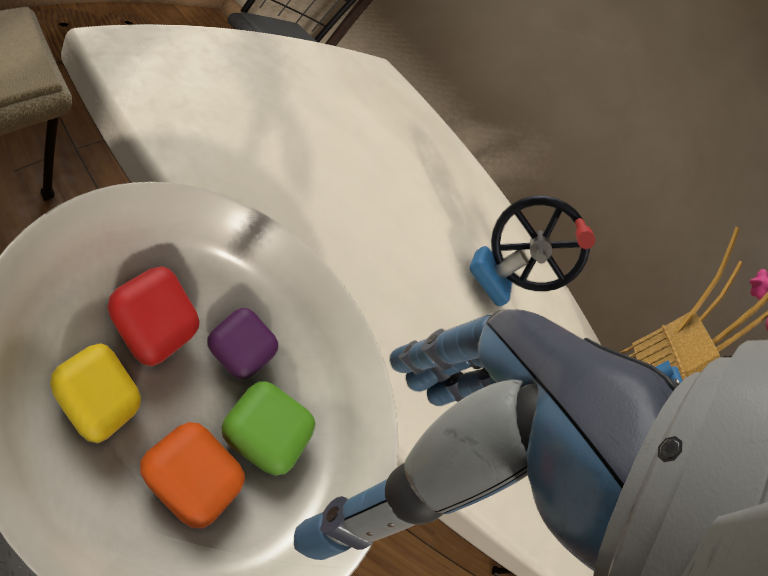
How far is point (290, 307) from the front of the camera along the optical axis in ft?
0.88

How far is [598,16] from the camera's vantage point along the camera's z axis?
1316 mm

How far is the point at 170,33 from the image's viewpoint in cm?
35.0

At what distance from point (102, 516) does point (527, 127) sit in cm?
222.6

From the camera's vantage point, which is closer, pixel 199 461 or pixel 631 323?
pixel 199 461

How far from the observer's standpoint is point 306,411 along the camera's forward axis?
0.22m

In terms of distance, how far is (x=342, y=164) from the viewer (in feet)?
1.59

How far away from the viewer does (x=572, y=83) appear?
5.193 feet

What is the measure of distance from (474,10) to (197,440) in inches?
90.07

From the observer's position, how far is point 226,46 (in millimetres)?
430

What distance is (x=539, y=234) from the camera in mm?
527

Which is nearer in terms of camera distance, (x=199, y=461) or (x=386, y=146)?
(x=199, y=461)

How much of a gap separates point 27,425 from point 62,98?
2.370 ft

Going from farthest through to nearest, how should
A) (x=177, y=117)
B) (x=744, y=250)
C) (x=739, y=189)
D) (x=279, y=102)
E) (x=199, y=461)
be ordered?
(x=744, y=250) → (x=739, y=189) → (x=279, y=102) → (x=177, y=117) → (x=199, y=461)

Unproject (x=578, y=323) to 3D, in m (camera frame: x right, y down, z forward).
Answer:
(0.653, 0.119, 1.070)

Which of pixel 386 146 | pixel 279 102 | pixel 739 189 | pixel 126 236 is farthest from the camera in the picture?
pixel 739 189

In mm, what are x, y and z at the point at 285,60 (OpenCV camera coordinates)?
(-178, -411, 535)

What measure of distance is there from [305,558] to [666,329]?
130.1cm

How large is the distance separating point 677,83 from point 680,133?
0.30 m

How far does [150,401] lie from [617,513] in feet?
0.75

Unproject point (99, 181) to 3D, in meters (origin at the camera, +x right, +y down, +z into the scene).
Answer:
(-0.974, -0.365, 0.908)

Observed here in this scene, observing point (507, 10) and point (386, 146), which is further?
point (507, 10)

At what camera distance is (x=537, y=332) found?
90 millimetres
